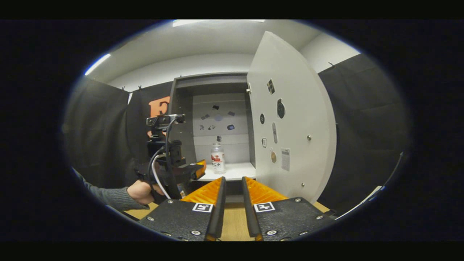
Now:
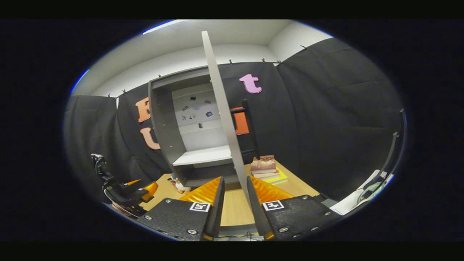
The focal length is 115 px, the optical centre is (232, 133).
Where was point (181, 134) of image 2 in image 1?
[195, 145]
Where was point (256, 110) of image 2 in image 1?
hidden
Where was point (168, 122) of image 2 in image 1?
[184, 129]
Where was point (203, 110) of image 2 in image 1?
[225, 122]
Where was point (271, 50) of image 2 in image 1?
hidden
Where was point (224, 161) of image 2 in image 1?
[236, 180]
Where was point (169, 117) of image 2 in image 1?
[185, 124]
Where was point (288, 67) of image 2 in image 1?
hidden
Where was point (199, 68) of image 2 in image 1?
[232, 74]
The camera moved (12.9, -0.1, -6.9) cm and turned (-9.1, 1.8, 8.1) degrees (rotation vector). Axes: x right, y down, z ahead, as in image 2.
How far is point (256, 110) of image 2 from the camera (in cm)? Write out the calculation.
Same point in image 1: hidden, so can't triangulate
Depth by eye ≈ 115.1 cm
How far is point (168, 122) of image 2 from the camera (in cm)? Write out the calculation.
Same point in image 1: (184, 129)
Lens distortion: too large to triangulate
Depth by eye ≈ 71.7 cm
